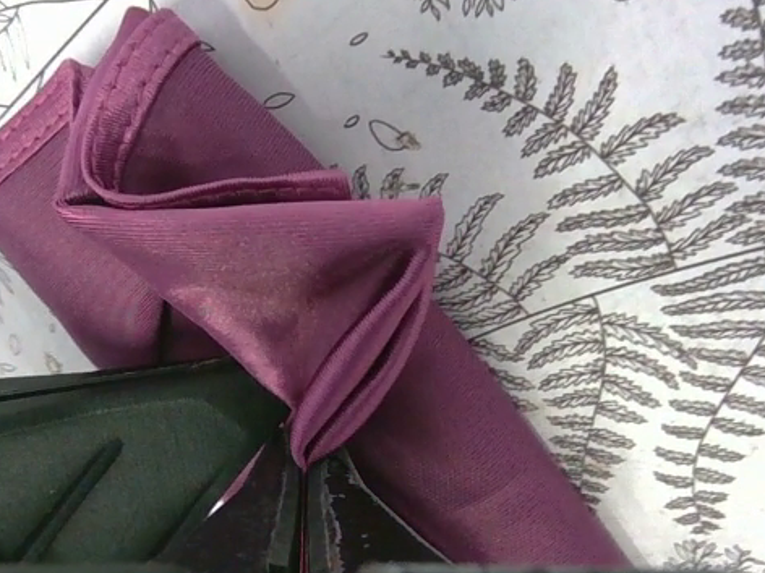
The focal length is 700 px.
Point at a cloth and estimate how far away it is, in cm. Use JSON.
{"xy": [264, 272], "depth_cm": 11.6}
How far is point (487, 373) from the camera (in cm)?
12.9
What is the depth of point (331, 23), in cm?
11.5
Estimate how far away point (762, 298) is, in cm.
10.2
